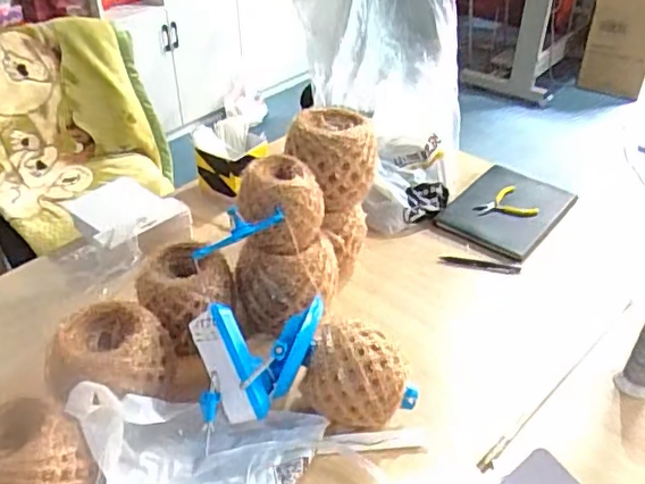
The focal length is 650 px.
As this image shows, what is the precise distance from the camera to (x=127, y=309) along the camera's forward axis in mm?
869

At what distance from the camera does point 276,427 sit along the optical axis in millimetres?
856

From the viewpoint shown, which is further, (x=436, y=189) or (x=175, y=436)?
(x=436, y=189)

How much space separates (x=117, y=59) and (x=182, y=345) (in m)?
1.265

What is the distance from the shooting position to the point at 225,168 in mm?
1270

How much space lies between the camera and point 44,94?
1.909 m

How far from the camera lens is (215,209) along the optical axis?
1301 mm

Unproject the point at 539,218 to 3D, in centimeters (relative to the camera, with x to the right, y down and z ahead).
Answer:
(40.8, -4.4, 122.6)

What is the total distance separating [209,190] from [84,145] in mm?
828

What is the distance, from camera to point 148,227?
1.155 meters

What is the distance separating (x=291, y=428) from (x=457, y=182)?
2.209 feet

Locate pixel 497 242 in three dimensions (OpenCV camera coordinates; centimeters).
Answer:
(31.7, 0.1, 118.2)

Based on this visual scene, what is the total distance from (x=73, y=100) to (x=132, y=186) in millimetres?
797

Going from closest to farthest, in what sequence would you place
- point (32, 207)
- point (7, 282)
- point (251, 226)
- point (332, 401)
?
point (332, 401) < point (251, 226) < point (7, 282) < point (32, 207)

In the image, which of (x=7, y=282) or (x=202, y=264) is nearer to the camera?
(x=202, y=264)

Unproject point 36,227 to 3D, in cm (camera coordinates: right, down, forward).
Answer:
(-74.2, -3.7, 169.6)

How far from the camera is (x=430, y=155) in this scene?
4.328 ft

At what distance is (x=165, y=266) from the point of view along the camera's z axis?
0.958 meters

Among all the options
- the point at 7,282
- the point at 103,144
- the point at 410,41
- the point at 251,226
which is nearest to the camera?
the point at 251,226

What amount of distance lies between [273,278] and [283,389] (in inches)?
6.55

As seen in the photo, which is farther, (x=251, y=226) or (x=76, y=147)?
(x=76, y=147)

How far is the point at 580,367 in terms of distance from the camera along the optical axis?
0.984 metres

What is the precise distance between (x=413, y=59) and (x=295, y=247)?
1717mm
